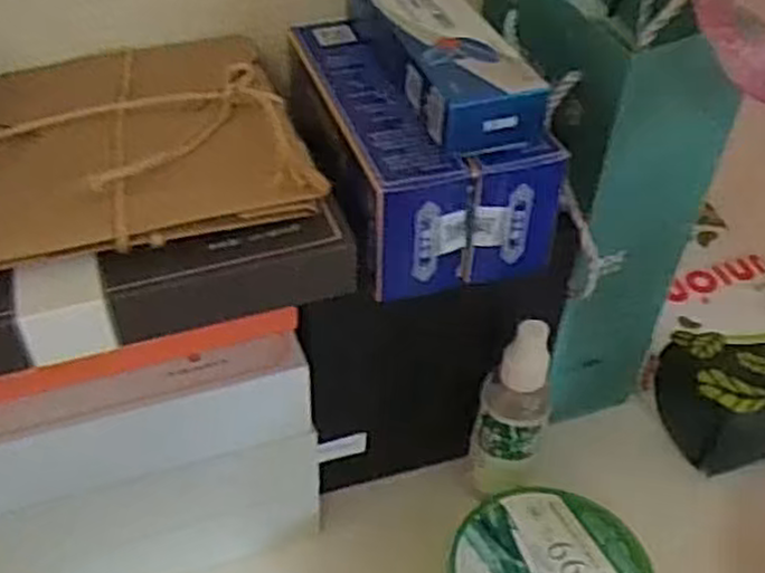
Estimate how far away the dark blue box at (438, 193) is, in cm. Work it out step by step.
Edge pixels: (371, 47), (373, 297)
Real size ≈ 12.0 cm
Apparent size = sqrt((373 - 371)^2 + (297 - 47)^2) = 250 px
Focal length ≈ 830 px
Distance from the camera = focal length * real size / apparent size = 830 * 12.0 / 250 = 39.8 cm
